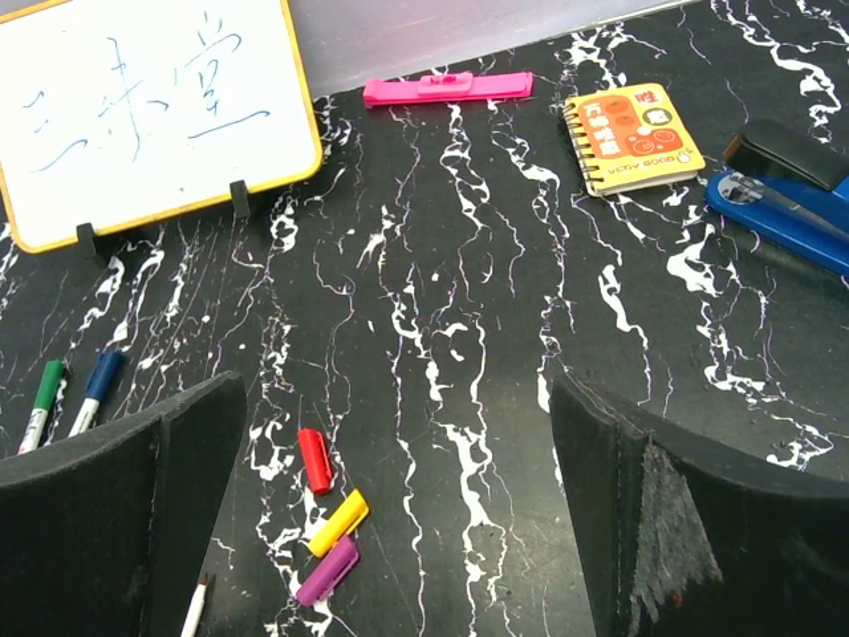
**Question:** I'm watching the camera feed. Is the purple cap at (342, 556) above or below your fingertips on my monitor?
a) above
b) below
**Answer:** b) below

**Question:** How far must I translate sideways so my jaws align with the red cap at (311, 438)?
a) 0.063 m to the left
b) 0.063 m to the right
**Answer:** a) 0.063 m to the left

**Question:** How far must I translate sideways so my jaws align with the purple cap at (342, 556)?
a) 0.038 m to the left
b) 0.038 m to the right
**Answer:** a) 0.038 m to the left

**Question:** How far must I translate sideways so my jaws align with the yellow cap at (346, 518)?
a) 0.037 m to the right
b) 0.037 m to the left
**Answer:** b) 0.037 m to the left

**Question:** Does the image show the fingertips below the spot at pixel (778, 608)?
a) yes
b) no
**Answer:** b) no

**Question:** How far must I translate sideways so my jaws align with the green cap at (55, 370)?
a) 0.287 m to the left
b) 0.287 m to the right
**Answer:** a) 0.287 m to the left

